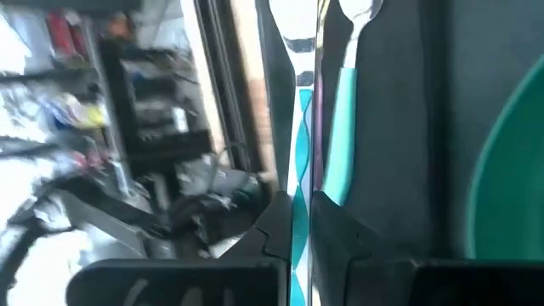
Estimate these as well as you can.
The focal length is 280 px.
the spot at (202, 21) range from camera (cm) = 39
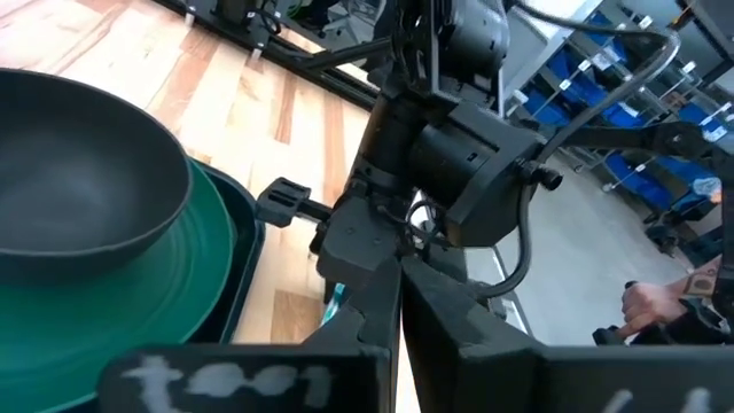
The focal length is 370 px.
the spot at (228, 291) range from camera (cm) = 30
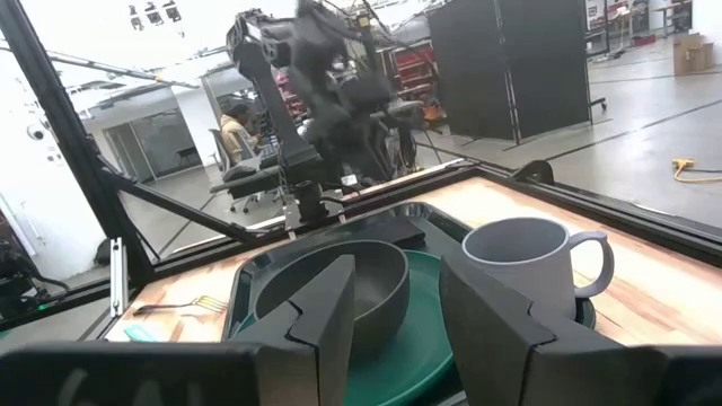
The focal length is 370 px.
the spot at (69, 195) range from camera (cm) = 350
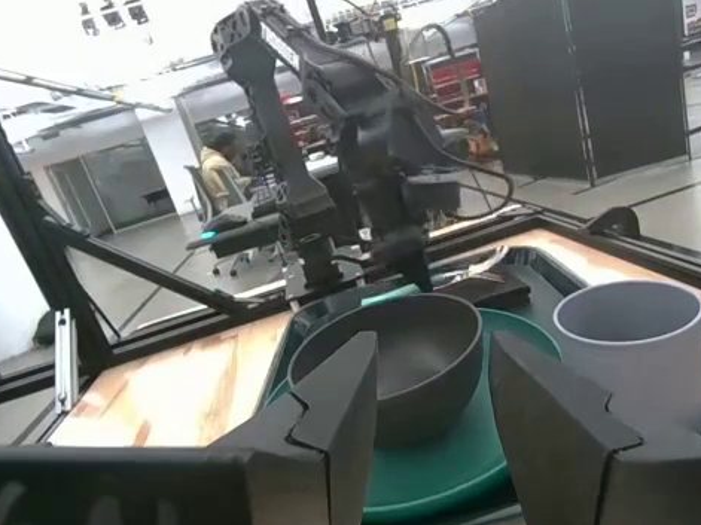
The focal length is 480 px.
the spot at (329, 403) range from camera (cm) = 7
